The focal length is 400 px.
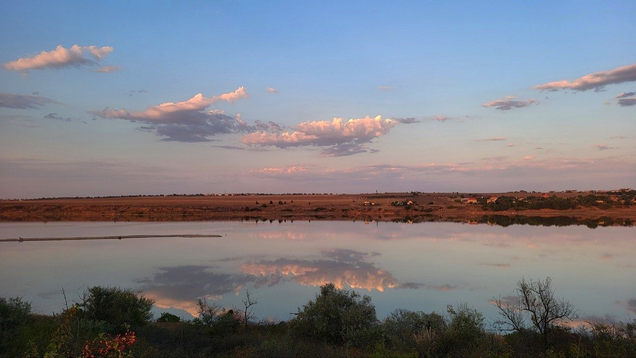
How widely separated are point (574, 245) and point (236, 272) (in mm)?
26982

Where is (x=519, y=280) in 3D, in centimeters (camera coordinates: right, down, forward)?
(1016, 510, 2036)

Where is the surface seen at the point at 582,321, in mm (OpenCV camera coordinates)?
(9135, 4915, 13945)

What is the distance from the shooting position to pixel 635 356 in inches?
326

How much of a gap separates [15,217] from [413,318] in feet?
300

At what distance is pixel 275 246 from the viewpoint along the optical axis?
34.3 metres

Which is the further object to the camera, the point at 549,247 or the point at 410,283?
the point at 549,247

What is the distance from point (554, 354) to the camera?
854 cm

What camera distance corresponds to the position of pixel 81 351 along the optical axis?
26.3ft

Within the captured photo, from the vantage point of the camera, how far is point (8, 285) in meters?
21.0

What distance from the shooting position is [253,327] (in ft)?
43.4

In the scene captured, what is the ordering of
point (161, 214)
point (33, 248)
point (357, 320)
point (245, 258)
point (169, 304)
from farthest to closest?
point (161, 214) > point (33, 248) > point (245, 258) > point (169, 304) > point (357, 320)

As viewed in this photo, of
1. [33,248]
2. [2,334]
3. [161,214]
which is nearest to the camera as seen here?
[2,334]

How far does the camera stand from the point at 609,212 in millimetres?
62188

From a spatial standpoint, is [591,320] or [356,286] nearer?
[591,320]

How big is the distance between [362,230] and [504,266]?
2297cm

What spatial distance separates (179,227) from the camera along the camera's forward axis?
52.7 meters

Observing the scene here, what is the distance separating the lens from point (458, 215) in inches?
2714

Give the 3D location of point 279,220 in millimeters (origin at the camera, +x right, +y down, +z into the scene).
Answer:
(-6161, 6638, 64625)

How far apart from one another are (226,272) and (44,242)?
2595 centimetres

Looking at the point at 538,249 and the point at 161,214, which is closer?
the point at 538,249

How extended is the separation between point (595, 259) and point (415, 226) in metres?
25.1

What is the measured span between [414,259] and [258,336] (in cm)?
1848
